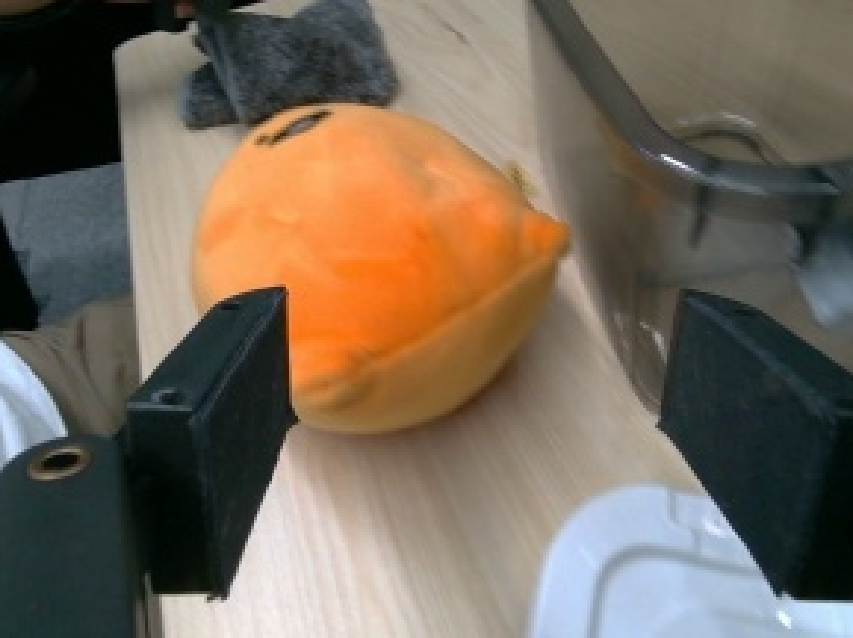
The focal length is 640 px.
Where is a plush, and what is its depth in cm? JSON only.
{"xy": [361, 214], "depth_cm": 20.3}
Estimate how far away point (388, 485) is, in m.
0.241
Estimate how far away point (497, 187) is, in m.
0.227
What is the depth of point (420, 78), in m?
0.461
